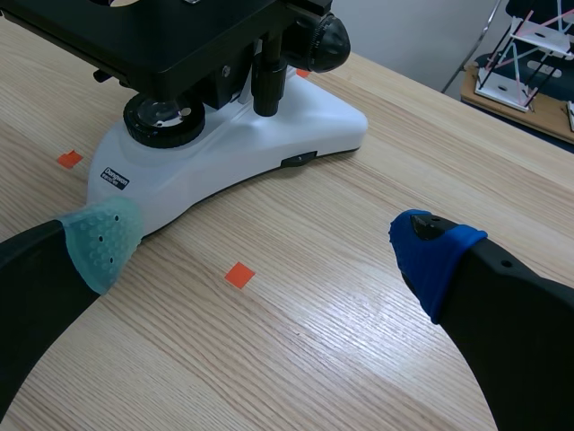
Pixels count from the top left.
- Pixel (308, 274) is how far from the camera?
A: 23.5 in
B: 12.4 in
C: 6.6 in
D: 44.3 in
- B
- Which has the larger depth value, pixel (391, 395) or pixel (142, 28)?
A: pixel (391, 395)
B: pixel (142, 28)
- A
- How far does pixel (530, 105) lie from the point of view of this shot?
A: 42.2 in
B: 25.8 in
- A
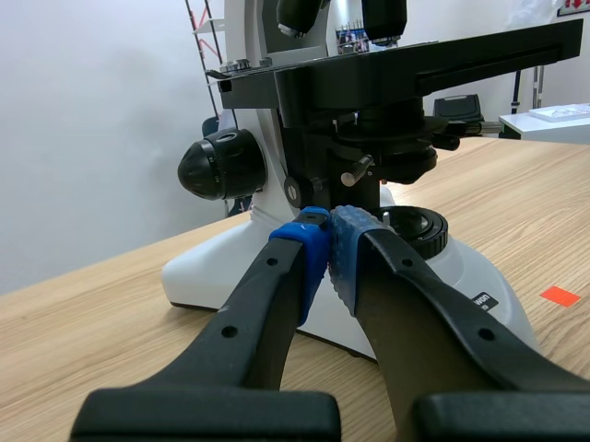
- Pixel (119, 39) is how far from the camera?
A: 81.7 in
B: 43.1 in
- B
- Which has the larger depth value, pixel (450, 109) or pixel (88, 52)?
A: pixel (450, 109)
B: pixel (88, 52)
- A
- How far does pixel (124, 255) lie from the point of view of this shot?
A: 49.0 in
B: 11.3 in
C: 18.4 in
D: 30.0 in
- C
